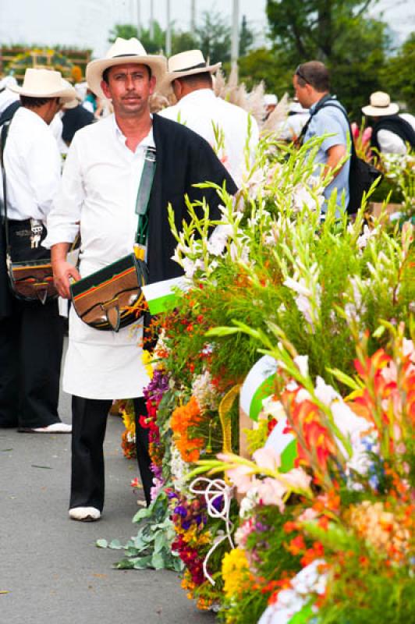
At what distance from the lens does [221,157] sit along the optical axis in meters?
11.0

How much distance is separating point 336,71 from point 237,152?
55.9 m

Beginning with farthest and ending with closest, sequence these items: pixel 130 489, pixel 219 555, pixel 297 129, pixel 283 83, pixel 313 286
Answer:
pixel 283 83 → pixel 297 129 → pixel 130 489 → pixel 219 555 → pixel 313 286

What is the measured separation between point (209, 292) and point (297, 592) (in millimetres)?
2762

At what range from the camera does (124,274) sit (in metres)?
9.41

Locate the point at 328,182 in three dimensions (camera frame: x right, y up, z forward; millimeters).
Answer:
(467, 503, 8465)

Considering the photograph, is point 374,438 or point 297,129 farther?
point 297,129

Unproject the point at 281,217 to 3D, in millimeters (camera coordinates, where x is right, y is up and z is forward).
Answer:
(244, 314, 7233)

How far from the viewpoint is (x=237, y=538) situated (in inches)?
208

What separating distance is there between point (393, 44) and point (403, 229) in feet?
242

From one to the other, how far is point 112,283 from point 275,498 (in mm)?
5035

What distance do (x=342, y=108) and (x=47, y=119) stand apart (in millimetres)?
2457

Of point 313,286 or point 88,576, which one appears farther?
point 88,576

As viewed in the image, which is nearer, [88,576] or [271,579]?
[271,579]

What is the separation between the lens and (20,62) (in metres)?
52.6

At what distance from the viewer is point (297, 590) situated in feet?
13.5

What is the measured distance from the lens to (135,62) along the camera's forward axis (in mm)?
9806

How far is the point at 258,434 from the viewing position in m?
5.49

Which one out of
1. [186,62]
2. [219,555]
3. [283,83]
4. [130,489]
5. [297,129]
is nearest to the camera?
[219,555]

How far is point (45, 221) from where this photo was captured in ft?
44.6

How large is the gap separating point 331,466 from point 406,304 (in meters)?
1.57

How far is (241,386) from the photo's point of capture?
21.1ft

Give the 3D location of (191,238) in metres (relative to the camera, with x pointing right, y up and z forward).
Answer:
(-0.05, 0.25, 7.44)
